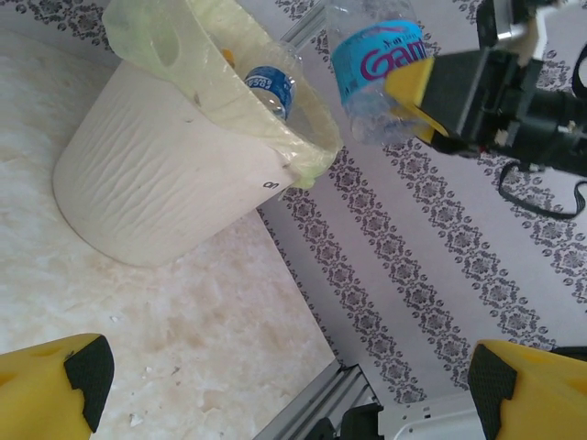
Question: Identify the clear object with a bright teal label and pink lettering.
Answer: It is a plastic drink bottle.

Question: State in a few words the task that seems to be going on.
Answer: Throwing bottles into a bin

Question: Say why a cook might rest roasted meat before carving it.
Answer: To help keep it juicy

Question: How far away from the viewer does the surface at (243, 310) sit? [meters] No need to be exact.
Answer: Approximately 0.62 m

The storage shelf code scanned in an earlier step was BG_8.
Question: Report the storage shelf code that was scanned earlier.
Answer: The storage shelf code scanned earlier was BG_8.

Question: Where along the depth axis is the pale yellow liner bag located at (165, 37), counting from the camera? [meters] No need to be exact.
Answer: Approximately 0.32 m

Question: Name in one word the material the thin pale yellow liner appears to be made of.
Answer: Plastic

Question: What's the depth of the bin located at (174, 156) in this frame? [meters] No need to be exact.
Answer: Approximately 0.36 m

